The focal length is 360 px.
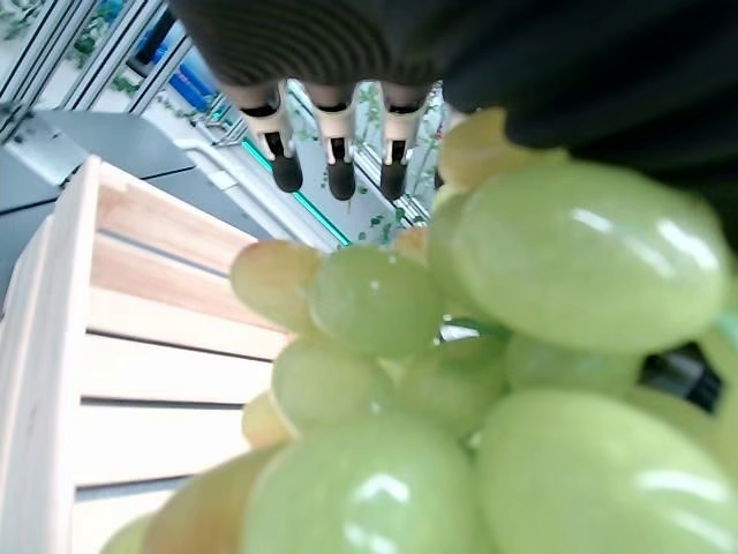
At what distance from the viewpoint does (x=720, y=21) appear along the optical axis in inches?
1.58

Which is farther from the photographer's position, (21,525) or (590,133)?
(21,525)

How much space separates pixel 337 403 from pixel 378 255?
0.104 ft

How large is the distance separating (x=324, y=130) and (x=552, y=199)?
0.128 meters

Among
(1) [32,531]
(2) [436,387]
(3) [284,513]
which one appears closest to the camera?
(3) [284,513]

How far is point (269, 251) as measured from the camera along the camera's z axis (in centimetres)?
7.9

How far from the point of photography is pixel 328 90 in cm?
10.9

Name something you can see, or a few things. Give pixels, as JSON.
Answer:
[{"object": "grapes", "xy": [542, 300]}]

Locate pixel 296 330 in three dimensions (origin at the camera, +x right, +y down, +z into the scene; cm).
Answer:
(-1.8, 0.7, 7.9)

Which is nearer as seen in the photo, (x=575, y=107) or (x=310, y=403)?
(x=575, y=107)

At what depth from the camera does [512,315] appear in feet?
0.185

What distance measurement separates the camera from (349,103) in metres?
0.138

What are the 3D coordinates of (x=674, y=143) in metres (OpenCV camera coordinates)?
(0.038, -0.020, 0.046)

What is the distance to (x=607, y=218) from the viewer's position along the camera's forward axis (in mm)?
48

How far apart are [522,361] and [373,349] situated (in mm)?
28

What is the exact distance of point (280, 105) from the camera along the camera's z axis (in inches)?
5.12

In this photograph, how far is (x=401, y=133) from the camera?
0.148 meters

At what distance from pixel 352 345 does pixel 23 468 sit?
16.2 centimetres
